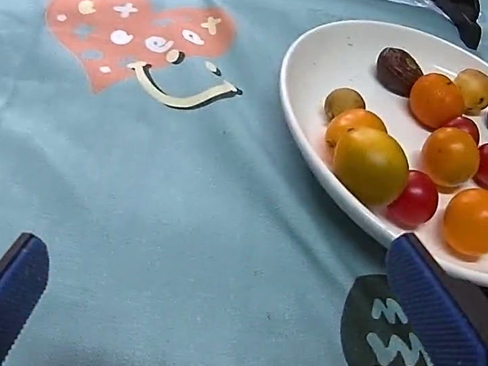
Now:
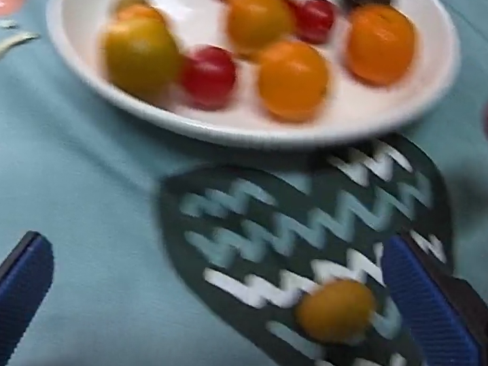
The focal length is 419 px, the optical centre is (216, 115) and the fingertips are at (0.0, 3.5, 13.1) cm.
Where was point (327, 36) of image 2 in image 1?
out of view
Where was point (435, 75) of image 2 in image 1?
out of view
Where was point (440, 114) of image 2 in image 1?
out of view
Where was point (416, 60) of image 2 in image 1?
out of view
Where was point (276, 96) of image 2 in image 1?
[460, 232]
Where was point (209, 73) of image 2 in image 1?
[416, 197]
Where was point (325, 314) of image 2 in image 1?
out of view
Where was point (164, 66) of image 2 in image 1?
[395, 185]
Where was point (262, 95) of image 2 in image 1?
[444, 224]
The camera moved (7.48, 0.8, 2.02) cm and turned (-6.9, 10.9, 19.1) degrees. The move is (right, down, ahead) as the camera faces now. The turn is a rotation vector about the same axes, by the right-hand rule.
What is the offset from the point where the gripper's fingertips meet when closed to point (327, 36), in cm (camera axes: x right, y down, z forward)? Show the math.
Same point in image 1: out of view, so can't triangulate
Estimated depth ≈ 24.8 cm
Right of the camera ≈ 6.8 cm
Down from the camera ≈ -4.9 cm
From the fingertips = (right, down, depth) − fingertips = (6.8, -4.9, 24.8) − (0.0, 3.5, 13.1) = (6.8, -8.4, 11.7) cm
Between the fingers? no
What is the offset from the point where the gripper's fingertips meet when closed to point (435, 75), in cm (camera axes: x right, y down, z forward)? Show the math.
Same point in image 1: out of view, so can't triangulate
Estimated depth ≈ 21.0 cm
Right of the camera ≈ 12.2 cm
Down from the camera ≈ -2.3 cm
From the fingertips = (right, down, depth) − fingertips = (12.2, -2.3, 21.0) − (0.0, 3.5, 13.1) = (12.2, -5.8, 7.9) cm
Between the fingers? no
